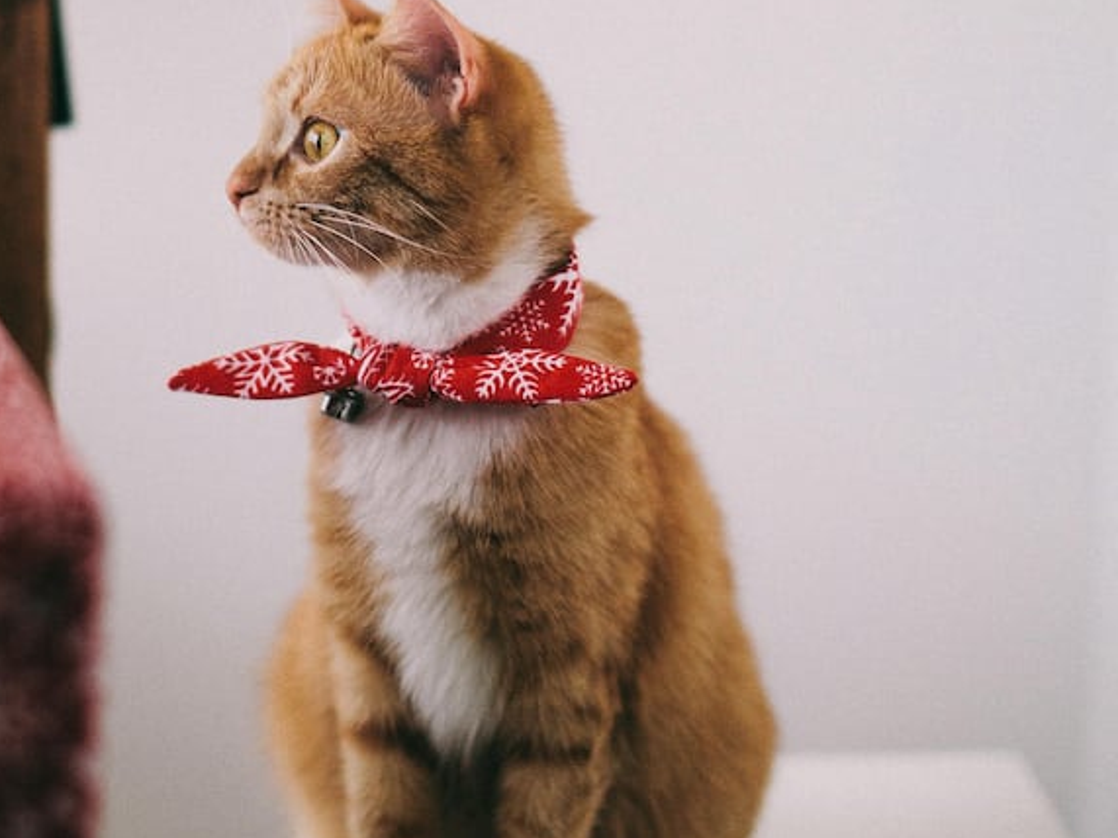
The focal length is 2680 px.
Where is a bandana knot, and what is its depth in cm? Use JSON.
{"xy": [425, 369], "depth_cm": 97.3}
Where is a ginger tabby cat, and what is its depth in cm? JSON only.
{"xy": [490, 557], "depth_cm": 97.5}
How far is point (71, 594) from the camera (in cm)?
53.2
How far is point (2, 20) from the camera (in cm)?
107.1
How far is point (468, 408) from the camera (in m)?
0.982
